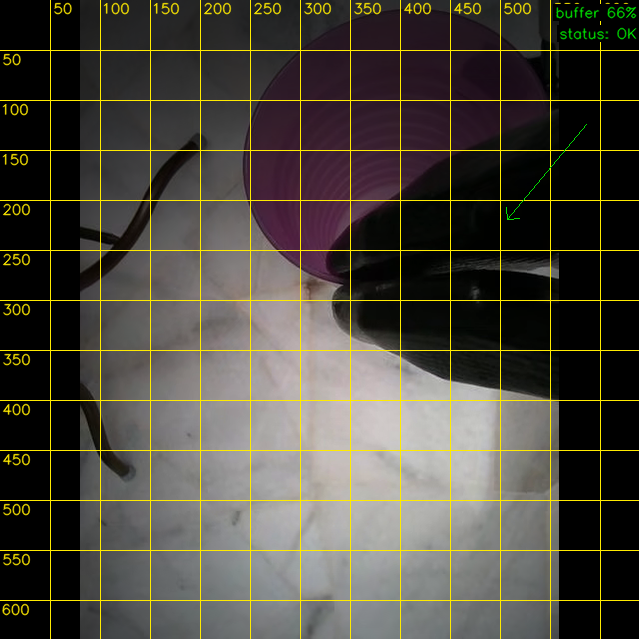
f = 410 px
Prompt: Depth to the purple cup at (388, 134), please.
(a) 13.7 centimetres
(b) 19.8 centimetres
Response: (a)

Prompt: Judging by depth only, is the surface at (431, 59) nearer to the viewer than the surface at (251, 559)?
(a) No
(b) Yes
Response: (b)

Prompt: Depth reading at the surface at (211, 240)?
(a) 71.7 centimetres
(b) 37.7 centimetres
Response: (a)

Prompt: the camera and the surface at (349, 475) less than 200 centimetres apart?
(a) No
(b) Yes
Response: (b)

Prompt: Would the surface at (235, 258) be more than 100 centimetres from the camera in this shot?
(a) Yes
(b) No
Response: (b)

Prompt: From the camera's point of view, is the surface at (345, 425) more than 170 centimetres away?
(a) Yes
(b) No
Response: (b)

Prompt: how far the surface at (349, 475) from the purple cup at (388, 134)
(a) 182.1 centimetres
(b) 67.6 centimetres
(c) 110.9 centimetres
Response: (b)

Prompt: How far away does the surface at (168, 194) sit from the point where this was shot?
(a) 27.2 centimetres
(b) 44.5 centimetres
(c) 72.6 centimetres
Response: (c)

